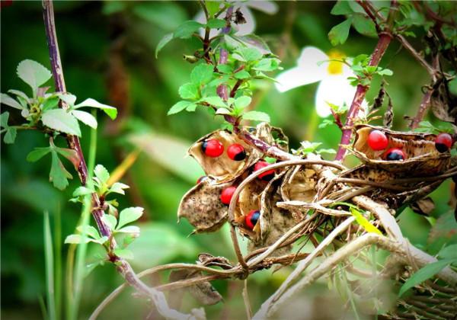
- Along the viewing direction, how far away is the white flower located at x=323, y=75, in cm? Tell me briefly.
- Its depth is about 39.3 cm.
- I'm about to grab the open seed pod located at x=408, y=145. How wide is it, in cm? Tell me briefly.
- Probably around 1.3 cm.
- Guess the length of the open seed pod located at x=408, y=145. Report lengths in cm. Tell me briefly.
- Looks like 2.9 cm.
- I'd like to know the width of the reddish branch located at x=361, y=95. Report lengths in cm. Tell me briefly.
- Around 0.3 cm across.
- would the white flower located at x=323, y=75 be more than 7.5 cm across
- no
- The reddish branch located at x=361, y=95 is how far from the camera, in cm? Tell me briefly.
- It's 31.6 cm away.
